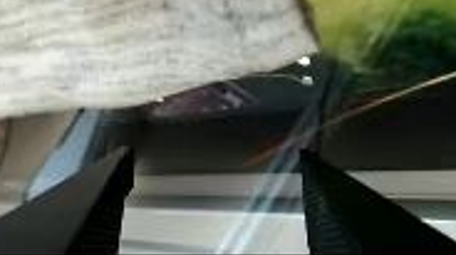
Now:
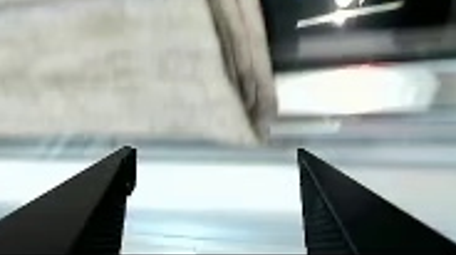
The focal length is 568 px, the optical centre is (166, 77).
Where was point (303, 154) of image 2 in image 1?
on the gripper
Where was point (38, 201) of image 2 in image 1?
on the gripper
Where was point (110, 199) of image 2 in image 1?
on the gripper
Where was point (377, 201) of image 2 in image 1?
on the gripper
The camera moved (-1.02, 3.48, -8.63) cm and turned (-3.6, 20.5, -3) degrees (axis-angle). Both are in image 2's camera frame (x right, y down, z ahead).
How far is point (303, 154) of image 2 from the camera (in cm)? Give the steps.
In image 1: it moves with the camera, so can't triangulate
Depth ≈ 15.9 cm
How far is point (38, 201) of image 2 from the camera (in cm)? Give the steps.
In image 1: it moves with the camera, so can't triangulate
Depth ≈ 12.6 cm
